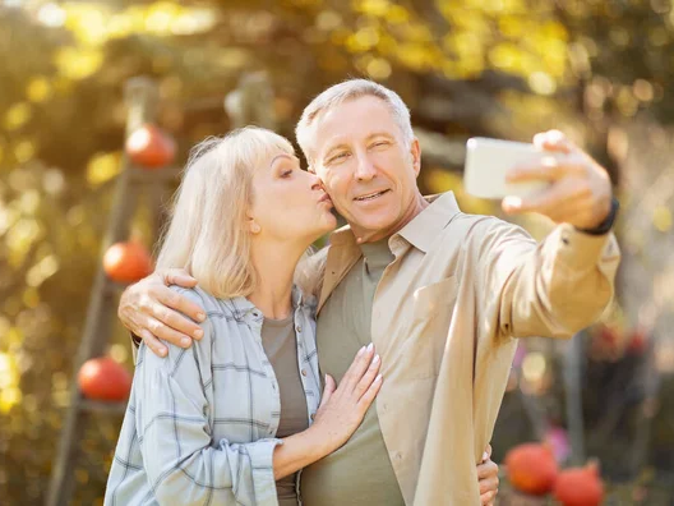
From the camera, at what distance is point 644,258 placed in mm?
6638

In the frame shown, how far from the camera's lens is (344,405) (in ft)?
7.07

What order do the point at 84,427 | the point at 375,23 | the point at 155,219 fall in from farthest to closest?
the point at 375,23 → the point at 155,219 → the point at 84,427

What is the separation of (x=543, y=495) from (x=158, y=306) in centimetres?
258

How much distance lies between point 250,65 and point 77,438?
3941 mm

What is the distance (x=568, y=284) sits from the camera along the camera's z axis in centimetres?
161

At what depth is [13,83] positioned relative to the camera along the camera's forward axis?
23.9 ft

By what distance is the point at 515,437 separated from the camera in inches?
229

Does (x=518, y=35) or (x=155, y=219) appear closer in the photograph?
(x=155, y=219)

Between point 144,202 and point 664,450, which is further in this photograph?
point 144,202

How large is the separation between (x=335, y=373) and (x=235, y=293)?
31cm

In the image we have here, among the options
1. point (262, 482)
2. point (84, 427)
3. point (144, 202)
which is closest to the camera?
point (262, 482)

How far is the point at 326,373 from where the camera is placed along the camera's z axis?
2303 mm

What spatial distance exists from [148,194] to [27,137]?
3598mm

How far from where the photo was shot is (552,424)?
629 centimetres

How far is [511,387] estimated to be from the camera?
6.87m

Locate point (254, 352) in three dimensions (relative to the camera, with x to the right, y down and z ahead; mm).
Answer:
(-192, 231, 2238)

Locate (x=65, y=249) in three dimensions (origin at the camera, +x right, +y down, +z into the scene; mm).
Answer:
(-2054, -24, 7272)

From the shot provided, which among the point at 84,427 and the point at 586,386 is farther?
the point at 586,386

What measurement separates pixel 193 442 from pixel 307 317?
1.69 ft

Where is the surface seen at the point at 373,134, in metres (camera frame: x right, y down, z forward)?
(0.09, -0.29, 2.33)

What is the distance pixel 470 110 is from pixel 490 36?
37.2 inches

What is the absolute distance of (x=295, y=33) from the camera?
7.86 metres
